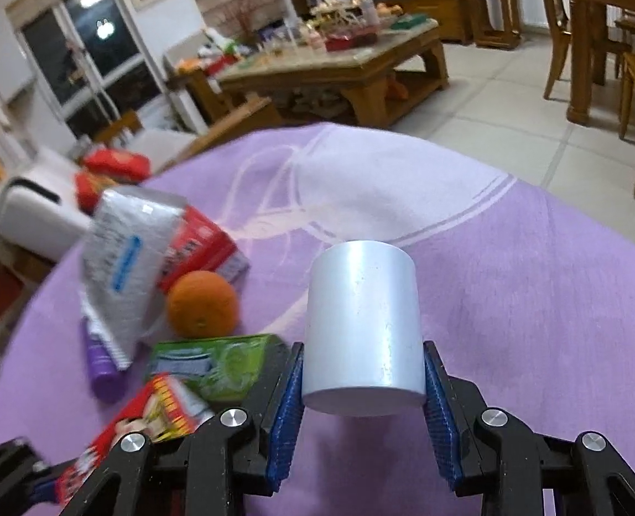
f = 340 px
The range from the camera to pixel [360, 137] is 244 millimetres.
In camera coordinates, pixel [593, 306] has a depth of 107 millimetres.
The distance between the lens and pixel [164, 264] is 181 millimetres.
